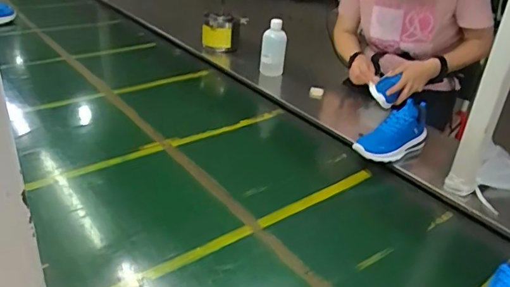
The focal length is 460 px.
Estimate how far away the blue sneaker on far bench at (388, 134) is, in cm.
109.7
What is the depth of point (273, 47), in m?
1.421
